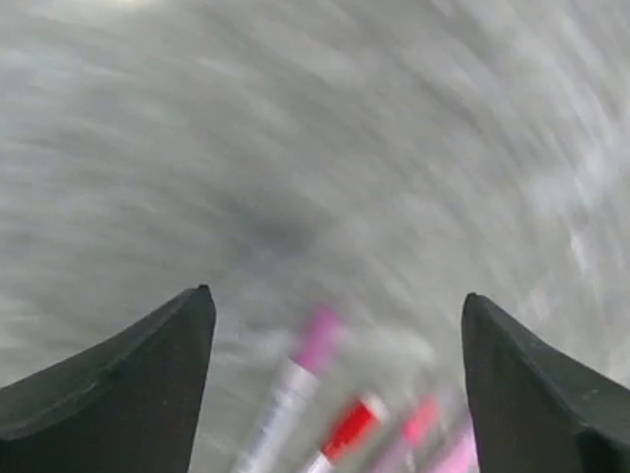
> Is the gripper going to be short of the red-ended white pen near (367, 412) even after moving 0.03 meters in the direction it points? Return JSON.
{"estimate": true}
